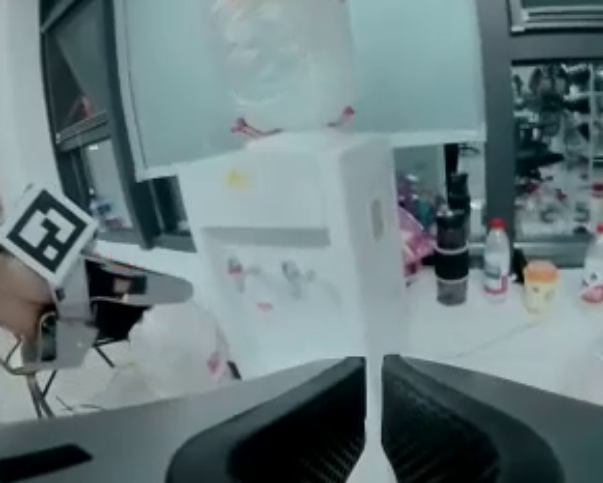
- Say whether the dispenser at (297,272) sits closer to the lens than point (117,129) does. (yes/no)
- Yes
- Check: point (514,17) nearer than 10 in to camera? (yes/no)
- No
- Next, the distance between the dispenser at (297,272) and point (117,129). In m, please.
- 1.538 m
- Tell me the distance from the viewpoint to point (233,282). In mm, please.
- 595 mm
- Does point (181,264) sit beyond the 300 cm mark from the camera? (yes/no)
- No
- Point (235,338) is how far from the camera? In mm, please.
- 641 mm
